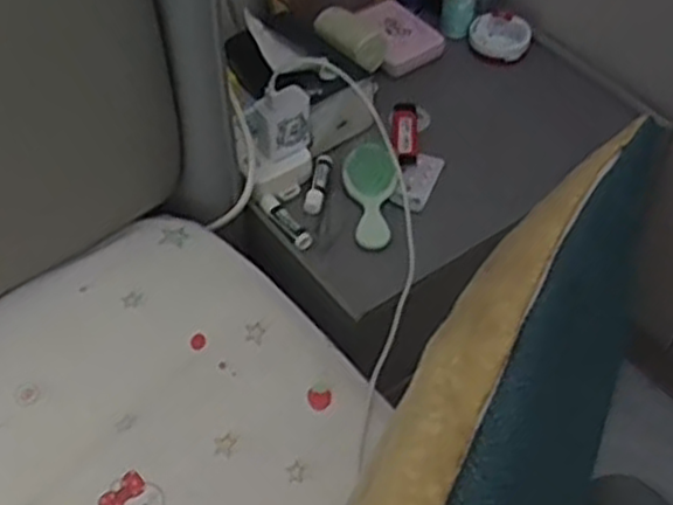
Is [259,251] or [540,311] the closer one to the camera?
[540,311]

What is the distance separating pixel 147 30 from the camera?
666 millimetres

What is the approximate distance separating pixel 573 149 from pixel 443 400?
676mm

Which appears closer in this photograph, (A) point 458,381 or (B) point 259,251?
(A) point 458,381

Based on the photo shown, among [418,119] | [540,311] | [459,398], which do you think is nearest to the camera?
[459,398]

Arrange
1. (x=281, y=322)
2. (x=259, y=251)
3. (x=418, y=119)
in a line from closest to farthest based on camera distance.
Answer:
(x=281, y=322)
(x=259, y=251)
(x=418, y=119)

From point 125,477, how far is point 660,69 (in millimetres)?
679

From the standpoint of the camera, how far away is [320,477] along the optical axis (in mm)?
624

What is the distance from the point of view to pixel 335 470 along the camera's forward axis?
0.626 metres

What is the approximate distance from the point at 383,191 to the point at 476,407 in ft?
1.654

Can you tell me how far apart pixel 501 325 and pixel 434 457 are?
83 millimetres

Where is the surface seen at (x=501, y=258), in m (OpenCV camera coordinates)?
(0.085, 0.003, 0.445)

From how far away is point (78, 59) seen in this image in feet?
2.210

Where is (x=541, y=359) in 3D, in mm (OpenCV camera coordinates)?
(92, 48, 387)

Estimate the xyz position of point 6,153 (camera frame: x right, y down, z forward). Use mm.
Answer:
(-258, -77, 692)

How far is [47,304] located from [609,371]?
0.449m

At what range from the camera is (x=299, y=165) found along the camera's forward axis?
851mm

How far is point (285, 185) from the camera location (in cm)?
84.9

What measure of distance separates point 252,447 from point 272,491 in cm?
3.7

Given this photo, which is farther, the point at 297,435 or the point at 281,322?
the point at 281,322

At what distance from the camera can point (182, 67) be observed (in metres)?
0.674

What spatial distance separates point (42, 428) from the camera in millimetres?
641

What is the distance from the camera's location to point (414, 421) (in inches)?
13.58
